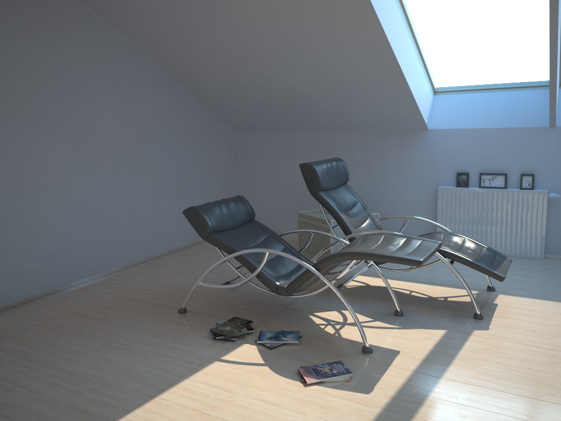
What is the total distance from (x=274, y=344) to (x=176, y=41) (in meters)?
3.53

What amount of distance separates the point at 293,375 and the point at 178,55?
4.00 m

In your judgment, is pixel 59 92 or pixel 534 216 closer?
pixel 59 92

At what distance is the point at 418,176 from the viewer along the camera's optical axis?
20.7 feet

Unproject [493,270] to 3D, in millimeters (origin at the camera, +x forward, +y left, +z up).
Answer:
(3998, -1727, -491)

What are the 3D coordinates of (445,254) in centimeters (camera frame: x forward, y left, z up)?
(412, -138, -37)

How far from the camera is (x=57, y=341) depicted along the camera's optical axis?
151 inches

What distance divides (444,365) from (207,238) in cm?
205

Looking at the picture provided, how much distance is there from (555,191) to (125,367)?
4.87 metres

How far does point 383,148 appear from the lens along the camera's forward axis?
21.2ft

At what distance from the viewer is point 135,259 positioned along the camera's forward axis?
19.3 feet

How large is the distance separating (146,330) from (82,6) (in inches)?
133

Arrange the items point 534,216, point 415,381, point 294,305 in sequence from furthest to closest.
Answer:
point 534,216 → point 294,305 → point 415,381

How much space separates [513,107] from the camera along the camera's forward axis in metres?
5.74

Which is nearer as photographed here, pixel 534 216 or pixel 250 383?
pixel 250 383

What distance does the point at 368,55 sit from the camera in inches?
193

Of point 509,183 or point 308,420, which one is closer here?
point 308,420

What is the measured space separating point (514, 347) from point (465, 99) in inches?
139

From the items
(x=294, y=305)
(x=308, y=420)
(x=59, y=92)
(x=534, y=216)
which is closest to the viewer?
(x=308, y=420)

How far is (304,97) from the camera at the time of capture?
6036 mm

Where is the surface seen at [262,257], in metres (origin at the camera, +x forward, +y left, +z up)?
(4.19, 0.16, -0.40)

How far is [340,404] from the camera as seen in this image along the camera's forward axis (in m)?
2.86

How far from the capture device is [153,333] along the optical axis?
12.9 ft
